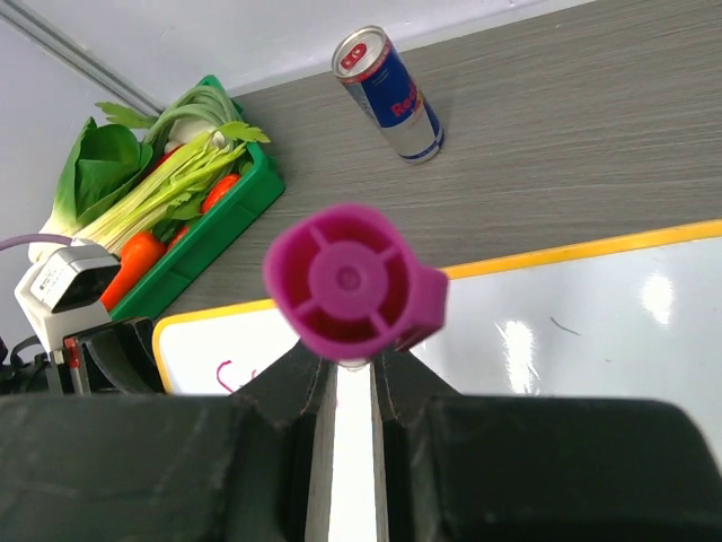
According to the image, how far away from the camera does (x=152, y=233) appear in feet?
1.743

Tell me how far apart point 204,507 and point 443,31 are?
56.6 centimetres

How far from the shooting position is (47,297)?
292mm

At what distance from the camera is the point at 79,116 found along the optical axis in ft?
2.382

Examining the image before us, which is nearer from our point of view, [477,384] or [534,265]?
[534,265]

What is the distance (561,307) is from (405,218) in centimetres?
27.0

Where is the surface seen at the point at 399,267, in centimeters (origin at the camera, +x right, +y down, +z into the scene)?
(0.6, -0.1, 7.3)

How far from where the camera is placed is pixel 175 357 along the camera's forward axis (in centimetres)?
30.4

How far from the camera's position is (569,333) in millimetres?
183

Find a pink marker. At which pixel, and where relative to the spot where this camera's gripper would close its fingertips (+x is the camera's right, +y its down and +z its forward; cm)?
(351, 283), offset (0.1, -1.6, -7.8)

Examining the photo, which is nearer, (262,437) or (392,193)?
(262,437)

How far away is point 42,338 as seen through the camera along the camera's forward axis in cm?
29.1

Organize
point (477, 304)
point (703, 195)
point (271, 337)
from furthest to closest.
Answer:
point (703, 195)
point (271, 337)
point (477, 304)

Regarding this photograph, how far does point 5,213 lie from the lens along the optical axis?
25.40 inches

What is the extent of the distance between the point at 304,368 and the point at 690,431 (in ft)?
0.240

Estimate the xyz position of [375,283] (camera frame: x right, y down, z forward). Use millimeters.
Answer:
(2, 2, 72)

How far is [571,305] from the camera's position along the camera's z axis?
0.591ft

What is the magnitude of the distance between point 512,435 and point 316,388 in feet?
0.184
